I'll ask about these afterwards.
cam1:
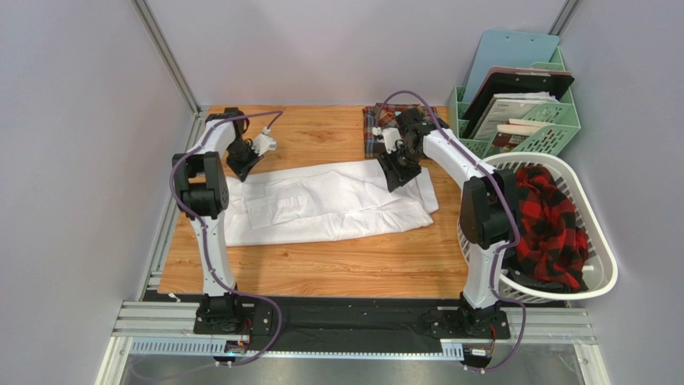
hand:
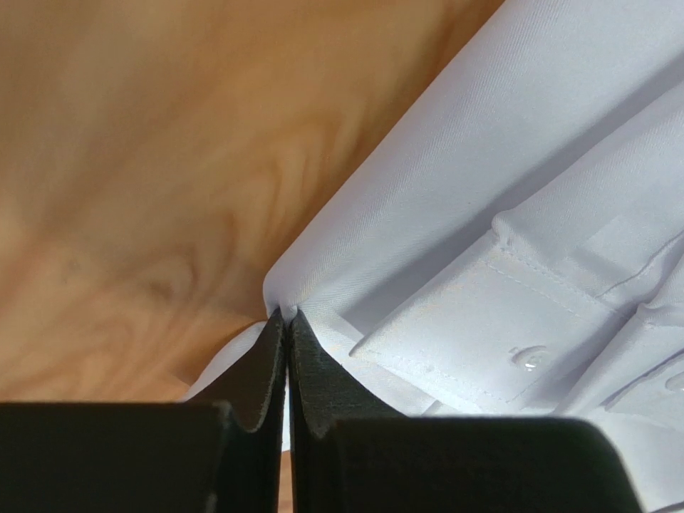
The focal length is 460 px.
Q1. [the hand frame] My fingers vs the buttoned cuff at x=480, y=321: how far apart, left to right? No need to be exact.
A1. Maybe 6 cm to the right.

